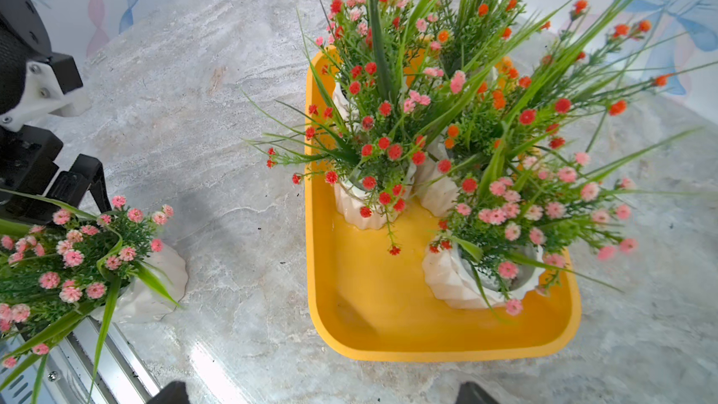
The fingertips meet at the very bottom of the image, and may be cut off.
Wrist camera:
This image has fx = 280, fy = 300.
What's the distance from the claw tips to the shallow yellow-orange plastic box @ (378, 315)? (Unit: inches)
Approximately 10.2 inches
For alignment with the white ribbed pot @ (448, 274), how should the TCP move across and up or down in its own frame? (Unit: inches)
4.9 inches to the right and 3.0 inches down
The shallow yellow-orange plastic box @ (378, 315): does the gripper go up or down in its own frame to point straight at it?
Down
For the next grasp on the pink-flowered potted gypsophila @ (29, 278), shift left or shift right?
Left
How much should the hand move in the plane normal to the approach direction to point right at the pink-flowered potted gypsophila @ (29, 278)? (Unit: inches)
9.2 inches to the left and 1.6 inches down
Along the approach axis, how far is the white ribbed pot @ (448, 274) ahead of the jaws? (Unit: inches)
Approximately 7.2 inches
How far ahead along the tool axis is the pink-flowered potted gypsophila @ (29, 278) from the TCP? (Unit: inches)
Approximately 4.7 inches
